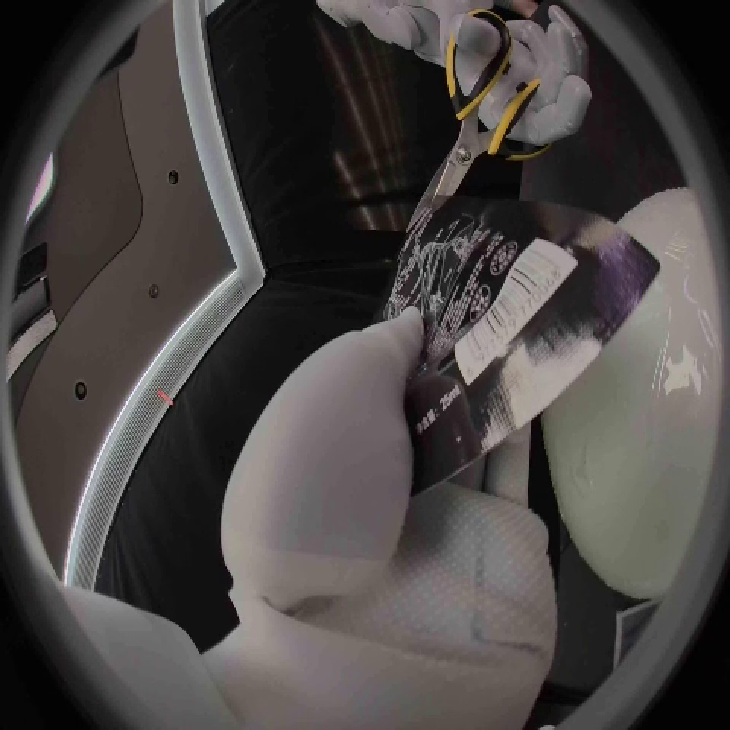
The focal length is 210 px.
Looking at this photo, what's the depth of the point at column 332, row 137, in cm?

82.7

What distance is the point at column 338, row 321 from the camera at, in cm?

104.1

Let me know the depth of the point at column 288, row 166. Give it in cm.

94.9

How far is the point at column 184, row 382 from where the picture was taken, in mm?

959

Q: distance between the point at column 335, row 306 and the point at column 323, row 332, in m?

0.176

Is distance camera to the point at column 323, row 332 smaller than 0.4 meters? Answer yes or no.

No.

